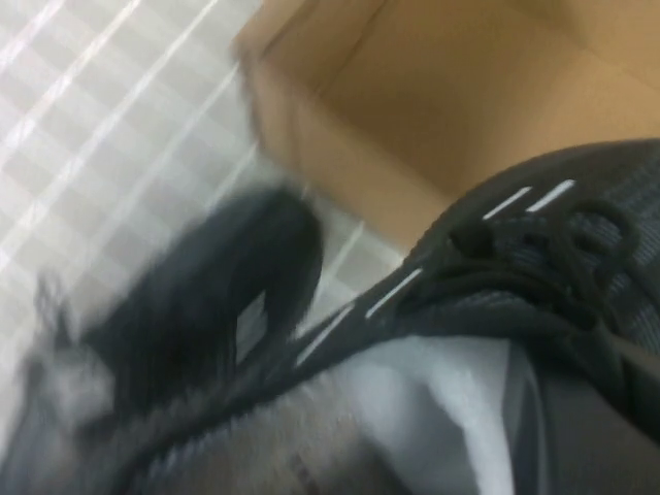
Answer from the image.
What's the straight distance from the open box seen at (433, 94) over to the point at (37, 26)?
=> Roughly 34 cm.
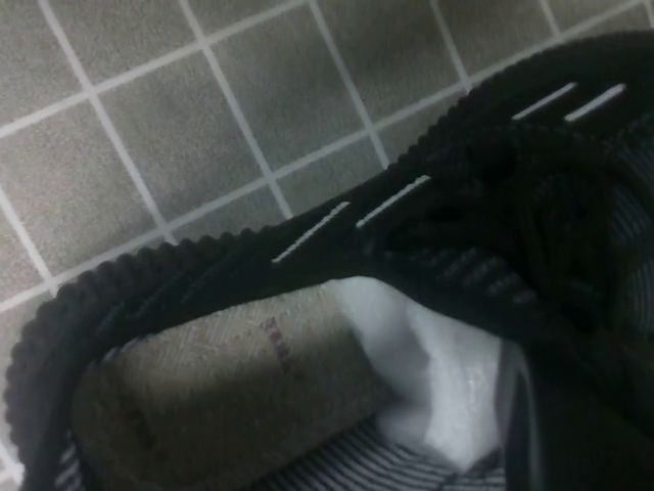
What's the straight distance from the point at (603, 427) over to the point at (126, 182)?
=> Roughly 17 cm.
